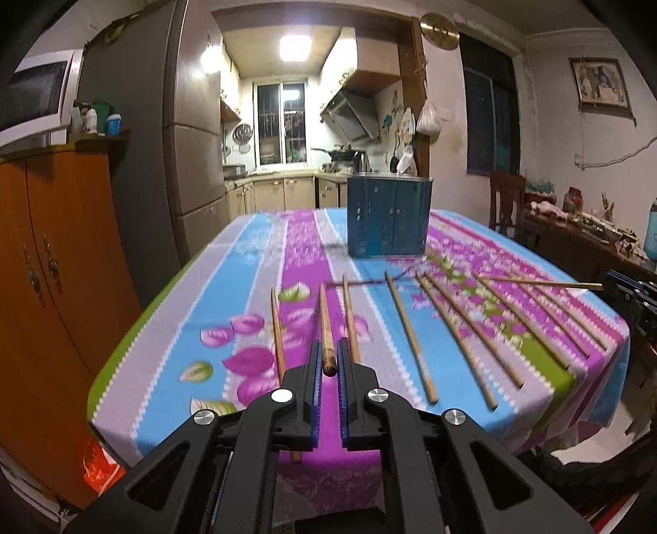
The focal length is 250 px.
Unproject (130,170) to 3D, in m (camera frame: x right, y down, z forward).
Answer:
(-0.756, -0.421, 0.682)

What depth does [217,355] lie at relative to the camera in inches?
8.94

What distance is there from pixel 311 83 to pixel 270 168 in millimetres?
1471

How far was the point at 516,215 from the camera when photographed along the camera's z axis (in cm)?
171.4

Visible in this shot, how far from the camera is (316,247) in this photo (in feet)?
1.62

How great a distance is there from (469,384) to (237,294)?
0.30 m

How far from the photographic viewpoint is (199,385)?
0.19 metres

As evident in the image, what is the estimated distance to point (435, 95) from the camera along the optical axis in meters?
1.29

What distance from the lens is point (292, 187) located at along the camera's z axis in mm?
3065

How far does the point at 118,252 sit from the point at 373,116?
243.8cm

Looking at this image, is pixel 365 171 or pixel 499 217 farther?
pixel 365 171

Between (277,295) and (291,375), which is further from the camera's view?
(277,295)

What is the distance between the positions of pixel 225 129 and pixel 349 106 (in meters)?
1.88

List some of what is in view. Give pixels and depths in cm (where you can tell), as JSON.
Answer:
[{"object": "fridge", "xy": [164, 123], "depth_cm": 63.9}, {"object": "blue slotted utensil holder", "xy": [388, 216], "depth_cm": 40.4}, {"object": "flowered tablecloth", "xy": [246, 263], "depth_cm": 43.2}, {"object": "wooden cabinet", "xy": [53, 267]}]

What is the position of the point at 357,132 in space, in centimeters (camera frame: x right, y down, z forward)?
(32.6, -160.6, 241.9)

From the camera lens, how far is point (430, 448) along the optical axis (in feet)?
0.19

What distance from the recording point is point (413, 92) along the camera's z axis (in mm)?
1369

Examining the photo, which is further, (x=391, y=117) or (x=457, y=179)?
(x=391, y=117)
